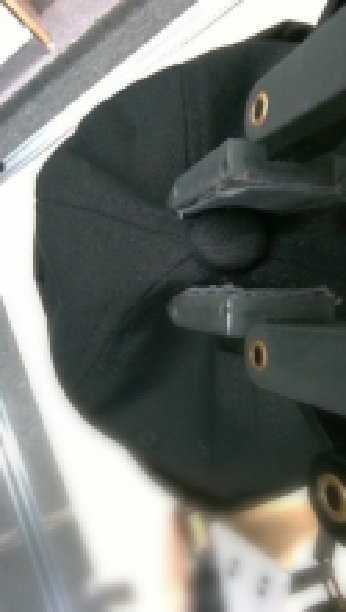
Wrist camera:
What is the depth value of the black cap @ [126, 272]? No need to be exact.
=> 115 millimeters
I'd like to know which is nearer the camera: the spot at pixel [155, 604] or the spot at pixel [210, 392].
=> the spot at pixel [210, 392]
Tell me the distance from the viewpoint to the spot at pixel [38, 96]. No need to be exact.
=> 1314 millimeters
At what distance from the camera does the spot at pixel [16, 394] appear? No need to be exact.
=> 1274 millimeters
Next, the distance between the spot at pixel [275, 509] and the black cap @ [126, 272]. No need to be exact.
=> 351 millimeters
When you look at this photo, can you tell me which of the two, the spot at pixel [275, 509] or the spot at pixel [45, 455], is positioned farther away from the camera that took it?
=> the spot at pixel [45, 455]
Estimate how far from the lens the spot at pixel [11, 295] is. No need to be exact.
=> 515 millimeters
